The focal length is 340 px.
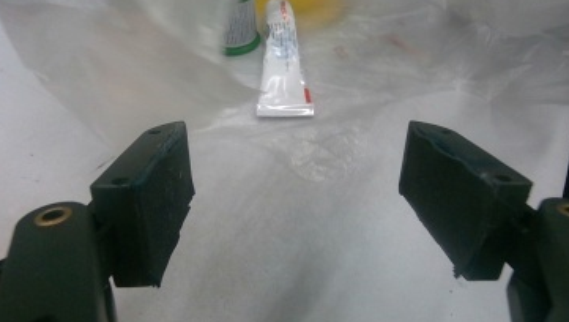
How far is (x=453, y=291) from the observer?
0.456 ft

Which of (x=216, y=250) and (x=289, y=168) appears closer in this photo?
(x=216, y=250)

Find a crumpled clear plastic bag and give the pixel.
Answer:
(456, 49)

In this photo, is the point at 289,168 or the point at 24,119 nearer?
the point at 289,168

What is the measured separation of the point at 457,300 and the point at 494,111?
128mm

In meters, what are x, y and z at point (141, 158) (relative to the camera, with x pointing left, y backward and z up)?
(0.034, -0.081, 0.001)

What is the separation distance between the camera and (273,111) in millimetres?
206

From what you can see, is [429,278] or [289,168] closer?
[429,278]

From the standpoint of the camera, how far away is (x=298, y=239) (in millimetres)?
155

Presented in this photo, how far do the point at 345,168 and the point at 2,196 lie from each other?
0.176 metres

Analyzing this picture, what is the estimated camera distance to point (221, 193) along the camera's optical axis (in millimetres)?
171

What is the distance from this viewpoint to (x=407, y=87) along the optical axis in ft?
0.740

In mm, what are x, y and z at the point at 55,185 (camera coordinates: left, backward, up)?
(118, -174, -13)

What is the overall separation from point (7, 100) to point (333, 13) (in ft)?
0.803

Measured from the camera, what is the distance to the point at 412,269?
0.145 m

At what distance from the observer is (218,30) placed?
24.0 centimetres

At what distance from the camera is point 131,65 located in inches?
9.49

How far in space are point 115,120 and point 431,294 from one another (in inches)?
7.54
